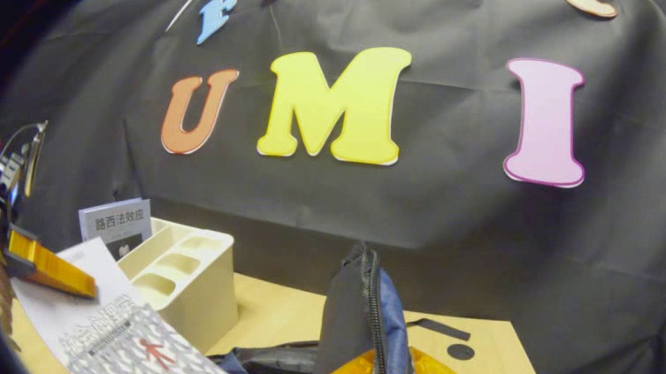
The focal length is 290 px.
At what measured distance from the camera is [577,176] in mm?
387

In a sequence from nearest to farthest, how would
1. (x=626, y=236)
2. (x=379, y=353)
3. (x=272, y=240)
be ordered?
(x=379, y=353)
(x=626, y=236)
(x=272, y=240)

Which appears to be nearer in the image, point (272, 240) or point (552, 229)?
point (552, 229)

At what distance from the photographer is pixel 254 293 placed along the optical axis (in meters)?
0.637

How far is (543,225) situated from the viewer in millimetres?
440

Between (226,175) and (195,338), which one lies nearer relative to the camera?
(195,338)

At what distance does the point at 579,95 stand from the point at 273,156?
680mm

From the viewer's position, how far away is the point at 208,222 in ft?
2.487

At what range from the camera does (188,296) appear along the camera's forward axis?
0.365 meters

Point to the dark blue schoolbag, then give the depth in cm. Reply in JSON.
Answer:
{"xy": [263, 369], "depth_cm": 32.7}

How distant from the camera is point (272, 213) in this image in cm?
67.5

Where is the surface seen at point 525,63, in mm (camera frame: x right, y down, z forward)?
(357, -313, 444)

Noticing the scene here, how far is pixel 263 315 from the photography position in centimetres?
54.0

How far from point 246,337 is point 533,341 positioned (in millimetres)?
613

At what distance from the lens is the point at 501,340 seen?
44.1cm

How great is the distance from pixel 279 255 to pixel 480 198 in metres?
0.475

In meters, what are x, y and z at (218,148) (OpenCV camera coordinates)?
(-0.311, -0.132, 0.746)

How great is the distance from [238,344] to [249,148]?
1.651ft
